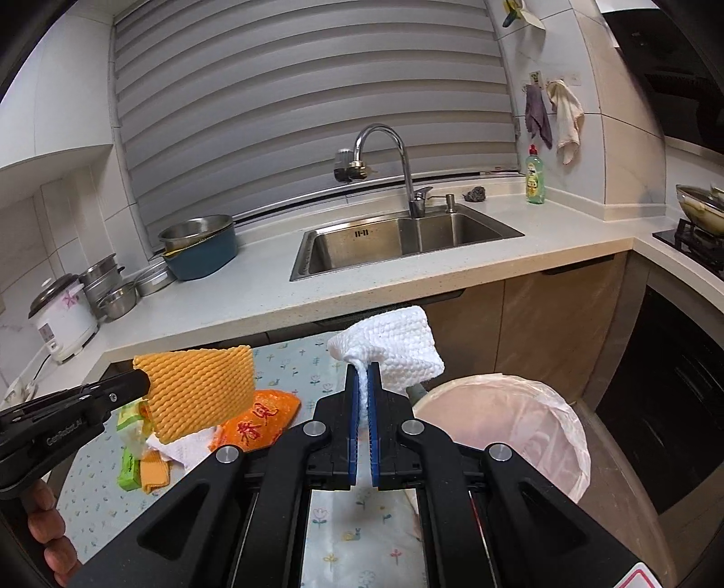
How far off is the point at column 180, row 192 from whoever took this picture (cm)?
About 88.8 centimeters.
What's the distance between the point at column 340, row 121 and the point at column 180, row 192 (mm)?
About 683 millimeters.
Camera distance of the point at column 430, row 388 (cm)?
About 66.7 centimeters.
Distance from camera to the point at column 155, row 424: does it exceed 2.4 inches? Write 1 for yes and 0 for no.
1
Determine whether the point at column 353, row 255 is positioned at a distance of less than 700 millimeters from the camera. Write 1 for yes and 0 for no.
0
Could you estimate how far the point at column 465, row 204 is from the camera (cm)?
About 93.0 centimeters.
